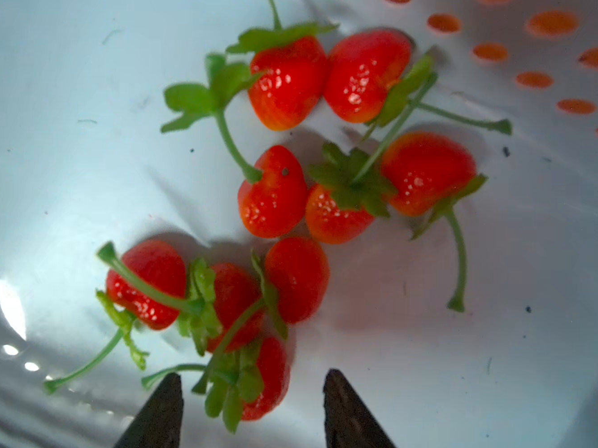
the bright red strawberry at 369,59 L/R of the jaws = right
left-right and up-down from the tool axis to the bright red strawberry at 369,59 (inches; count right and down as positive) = [1.2, -3.4]
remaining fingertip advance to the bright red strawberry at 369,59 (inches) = 1.3
